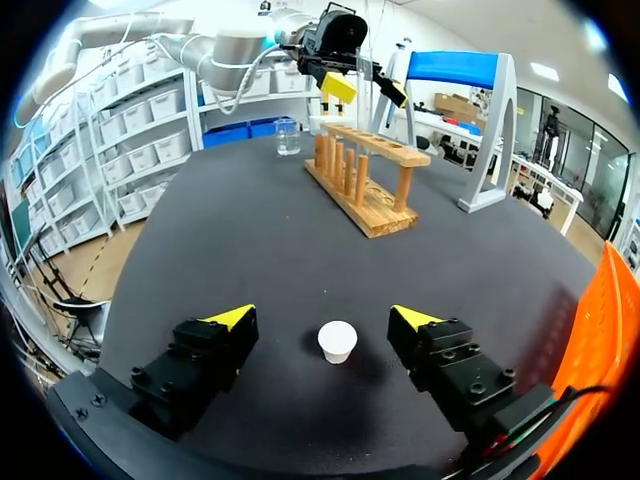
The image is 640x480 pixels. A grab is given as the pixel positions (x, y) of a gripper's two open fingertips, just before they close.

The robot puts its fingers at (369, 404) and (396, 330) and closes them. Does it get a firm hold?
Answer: No

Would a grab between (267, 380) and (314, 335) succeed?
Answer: No

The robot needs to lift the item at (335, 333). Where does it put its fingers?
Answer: [[302, 345], [370, 351]]

